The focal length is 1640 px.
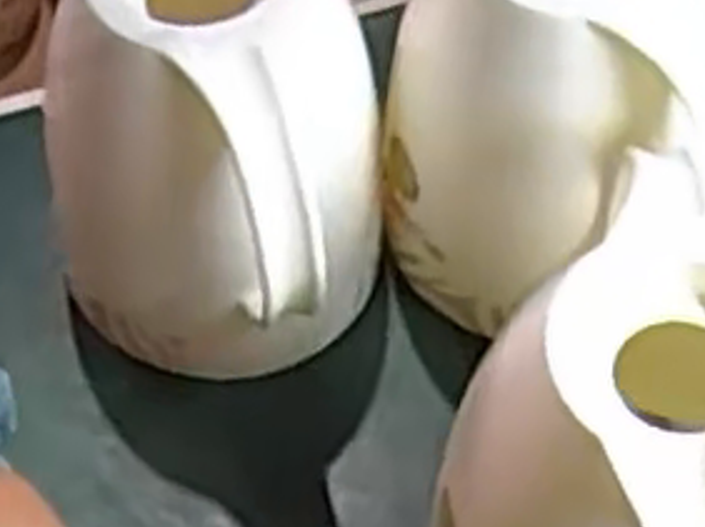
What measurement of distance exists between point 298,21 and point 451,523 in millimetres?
199

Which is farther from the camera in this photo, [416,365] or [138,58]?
[416,365]

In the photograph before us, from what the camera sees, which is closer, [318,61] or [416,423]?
[318,61]

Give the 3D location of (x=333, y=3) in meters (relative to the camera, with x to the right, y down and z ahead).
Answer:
(-0.008, -0.103, 0.659)

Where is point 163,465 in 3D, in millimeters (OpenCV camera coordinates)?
(-82, 88, 709)

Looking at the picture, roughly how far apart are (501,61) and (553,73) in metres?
0.022

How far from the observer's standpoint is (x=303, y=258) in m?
0.620

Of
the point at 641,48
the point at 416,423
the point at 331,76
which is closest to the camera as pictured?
the point at 641,48

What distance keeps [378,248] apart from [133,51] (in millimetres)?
190

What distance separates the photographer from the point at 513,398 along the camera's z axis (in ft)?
1.855

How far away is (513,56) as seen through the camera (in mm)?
628

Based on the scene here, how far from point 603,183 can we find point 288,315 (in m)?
0.132

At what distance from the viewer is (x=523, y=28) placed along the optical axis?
61.7 centimetres

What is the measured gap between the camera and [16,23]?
4.315ft

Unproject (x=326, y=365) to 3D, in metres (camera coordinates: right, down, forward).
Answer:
(-0.012, 0.047, 0.752)

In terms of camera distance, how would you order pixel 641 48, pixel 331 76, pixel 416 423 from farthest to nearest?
pixel 416 423 > pixel 331 76 > pixel 641 48

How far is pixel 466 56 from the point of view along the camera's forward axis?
64.6 cm

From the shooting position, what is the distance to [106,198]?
69.8 cm

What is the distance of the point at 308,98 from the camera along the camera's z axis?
25.15 inches

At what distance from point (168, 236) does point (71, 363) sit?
10.6 centimetres

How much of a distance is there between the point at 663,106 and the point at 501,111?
0.224 ft

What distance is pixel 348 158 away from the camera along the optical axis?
685 mm

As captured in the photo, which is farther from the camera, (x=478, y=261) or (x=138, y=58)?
(x=478, y=261)
